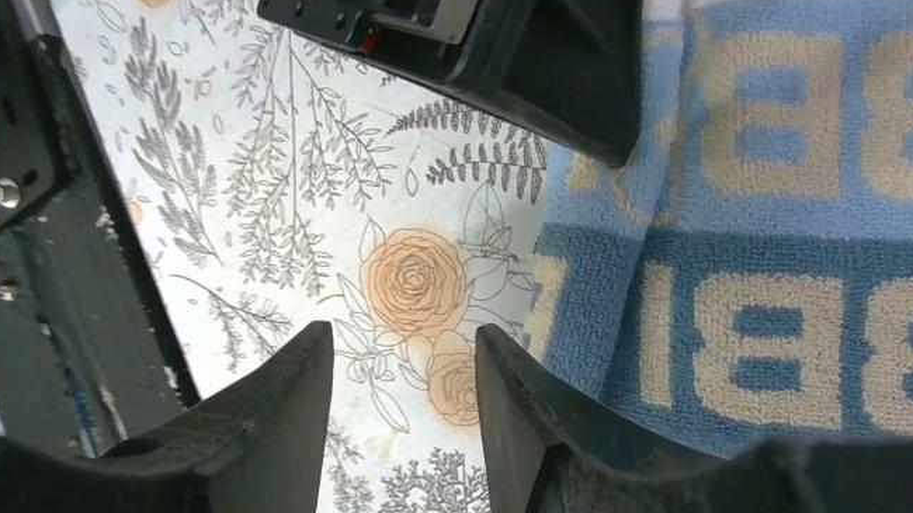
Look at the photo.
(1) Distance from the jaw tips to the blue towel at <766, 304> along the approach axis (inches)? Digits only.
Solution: 0.5
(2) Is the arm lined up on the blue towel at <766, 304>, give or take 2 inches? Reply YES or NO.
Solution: NO
